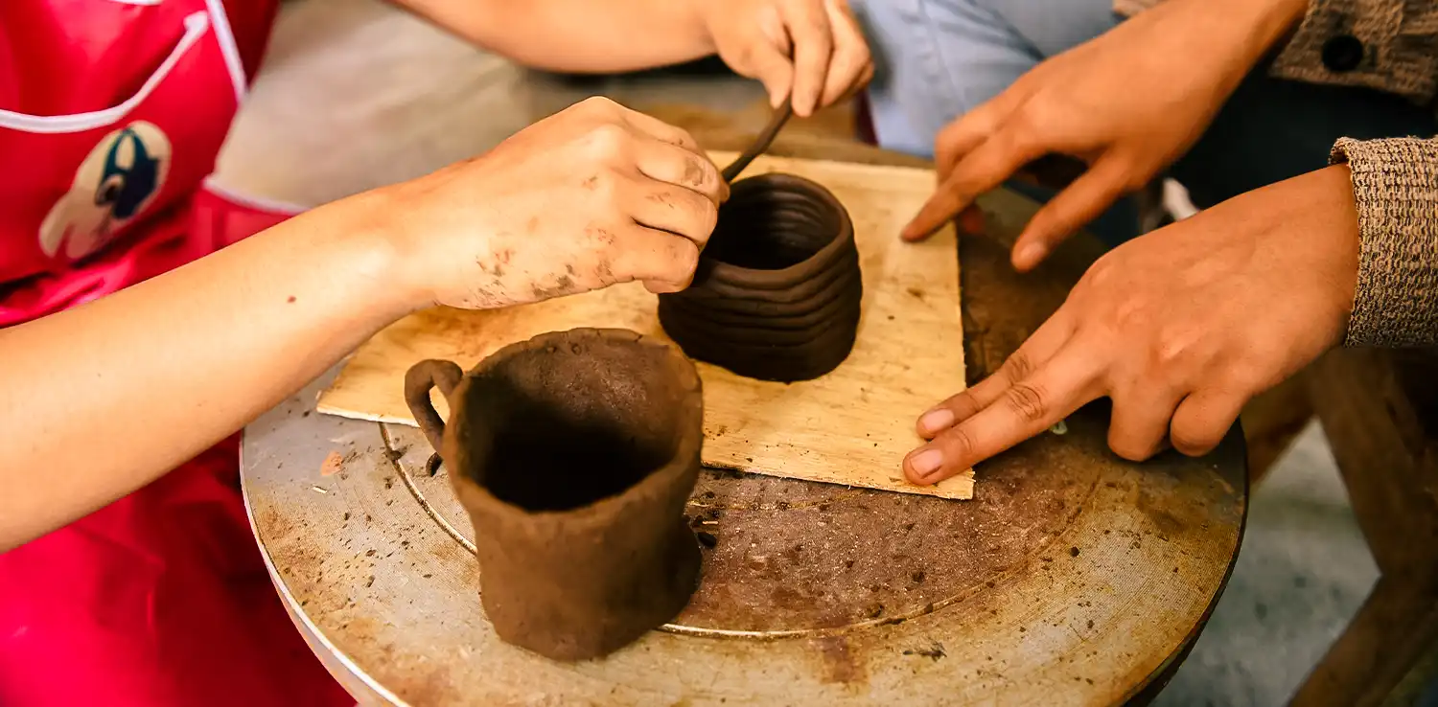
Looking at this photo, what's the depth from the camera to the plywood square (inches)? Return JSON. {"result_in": 16.9}
